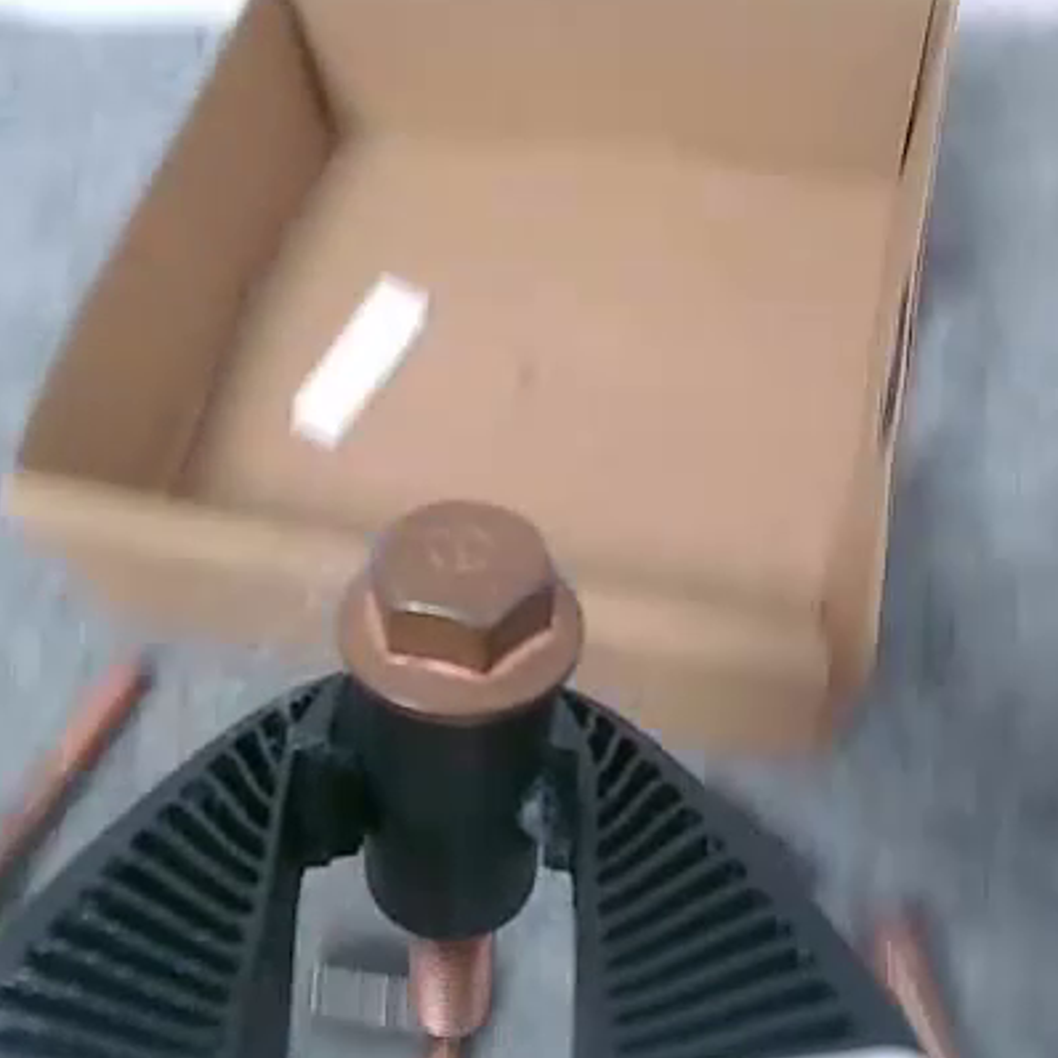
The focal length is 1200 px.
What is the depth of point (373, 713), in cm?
11.3
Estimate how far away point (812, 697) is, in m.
0.24
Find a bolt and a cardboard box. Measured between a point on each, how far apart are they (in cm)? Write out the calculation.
Bolt: pixel (458, 575), depth ≈ 10.6 cm
Cardboard box: pixel (641, 168), depth ≈ 37.7 cm
Gap across the image ≈ 12.3 cm
Depth gap = 37.7 - 10.6 = 27.1 cm
Total distance = √(gap across the image² + depth gap²) = √(12.3² + 27.1²) = 29.8 cm
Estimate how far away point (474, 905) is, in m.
0.13
